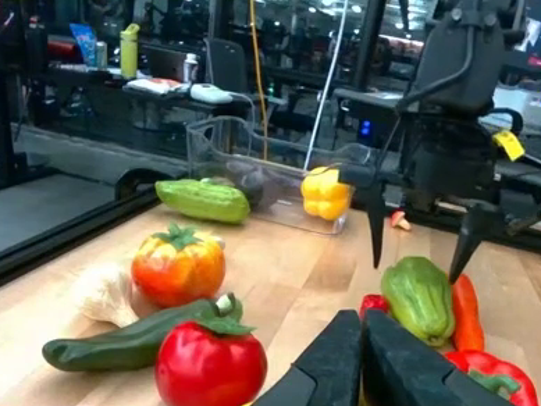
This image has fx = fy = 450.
To push the dark green cucumber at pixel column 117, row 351 closer to the carrot, which way in the camera image should the gripper shove it, left or right?
(1) right
(2) left
1

Would a sideways shift to the camera's left take the gripper toward or away from the carrot?
(1) away from
(2) toward
1

To make space for a caption beside the red tomato at pixel column 210, row 370, away from the dark green cucumber, should the image be padded on the left or right edge?
(1) left
(2) right
2

Does the red tomato at pixel column 210, row 370 fail to be nearer the lens than the carrot?
(1) yes
(2) no
2

With +z pointing forward from the camera, does the red tomato at pixel column 210, row 370 have the greater z coordinate compared with the carrot?
(1) no
(2) yes
1

